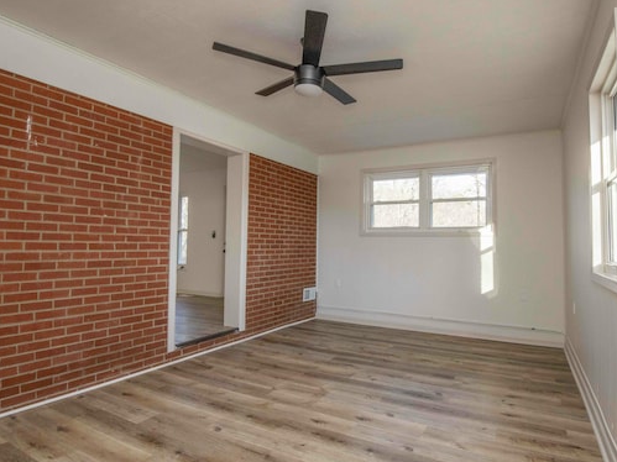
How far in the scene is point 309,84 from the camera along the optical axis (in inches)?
95.1

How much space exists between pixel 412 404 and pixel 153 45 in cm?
322

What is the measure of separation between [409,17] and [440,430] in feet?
8.43

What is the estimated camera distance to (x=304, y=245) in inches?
210

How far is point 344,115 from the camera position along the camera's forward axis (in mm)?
3866

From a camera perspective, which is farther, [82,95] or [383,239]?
[383,239]

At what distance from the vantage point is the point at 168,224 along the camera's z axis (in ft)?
11.2

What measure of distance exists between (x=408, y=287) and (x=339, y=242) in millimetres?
1249

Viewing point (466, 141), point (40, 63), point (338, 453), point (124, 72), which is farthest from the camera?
point (466, 141)

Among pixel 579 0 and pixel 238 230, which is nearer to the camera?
pixel 579 0

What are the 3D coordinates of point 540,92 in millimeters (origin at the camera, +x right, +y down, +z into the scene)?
(2124, -1266, 3101)

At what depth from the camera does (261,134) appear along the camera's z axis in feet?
14.9

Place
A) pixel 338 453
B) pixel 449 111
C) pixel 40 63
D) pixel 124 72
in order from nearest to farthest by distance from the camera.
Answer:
pixel 338 453 < pixel 40 63 < pixel 124 72 < pixel 449 111

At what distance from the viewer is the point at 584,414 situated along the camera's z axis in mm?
2260

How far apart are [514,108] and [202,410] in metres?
3.88

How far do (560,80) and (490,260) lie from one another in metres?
2.23

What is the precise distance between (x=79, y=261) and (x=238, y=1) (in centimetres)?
214

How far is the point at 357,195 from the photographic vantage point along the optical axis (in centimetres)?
535

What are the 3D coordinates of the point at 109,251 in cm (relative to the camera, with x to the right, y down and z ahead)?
(-157, 16, 297)

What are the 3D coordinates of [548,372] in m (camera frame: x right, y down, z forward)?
(2.19, 1.29, 3.08)

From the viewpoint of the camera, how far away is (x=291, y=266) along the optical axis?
5034mm

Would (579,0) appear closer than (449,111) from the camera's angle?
Yes

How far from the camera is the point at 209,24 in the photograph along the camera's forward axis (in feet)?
7.90
